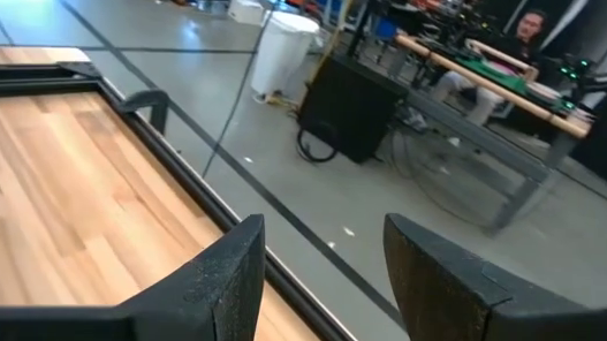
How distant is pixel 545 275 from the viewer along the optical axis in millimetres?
2336

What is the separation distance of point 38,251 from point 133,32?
323.0 cm

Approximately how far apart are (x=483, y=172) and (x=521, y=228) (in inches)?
26.58

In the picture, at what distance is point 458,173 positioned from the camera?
312.1 cm

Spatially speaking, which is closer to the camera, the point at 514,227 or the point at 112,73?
the point at 112,73

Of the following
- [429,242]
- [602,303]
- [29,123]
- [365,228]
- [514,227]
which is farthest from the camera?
[514,227]

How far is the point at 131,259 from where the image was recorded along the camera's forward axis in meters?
0.425

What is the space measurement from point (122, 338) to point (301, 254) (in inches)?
68.80

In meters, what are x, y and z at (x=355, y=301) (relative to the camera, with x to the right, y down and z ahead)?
(0.223, 0.566, 1.632)

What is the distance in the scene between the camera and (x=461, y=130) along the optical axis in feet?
8.209

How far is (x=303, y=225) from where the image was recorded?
191.7 cm

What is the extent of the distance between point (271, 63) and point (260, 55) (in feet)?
0.354

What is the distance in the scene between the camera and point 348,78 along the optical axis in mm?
2421

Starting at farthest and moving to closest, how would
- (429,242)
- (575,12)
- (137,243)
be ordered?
1. (575,12)
2. (137,243)
3. (429,242)

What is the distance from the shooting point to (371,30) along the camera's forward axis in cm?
371.2

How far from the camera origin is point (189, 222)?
1.650ft

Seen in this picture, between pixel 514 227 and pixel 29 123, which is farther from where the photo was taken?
pixel 514 227

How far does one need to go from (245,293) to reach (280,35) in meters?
2.870

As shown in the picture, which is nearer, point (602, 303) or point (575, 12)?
point (602, 303)

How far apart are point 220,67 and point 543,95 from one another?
7.893ft

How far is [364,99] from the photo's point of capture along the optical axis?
2.421m

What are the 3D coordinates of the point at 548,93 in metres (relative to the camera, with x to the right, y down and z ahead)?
(1.533, -0.480, 2.343)

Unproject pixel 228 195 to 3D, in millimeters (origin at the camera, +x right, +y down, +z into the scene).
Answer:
(-384, 125, 1900)
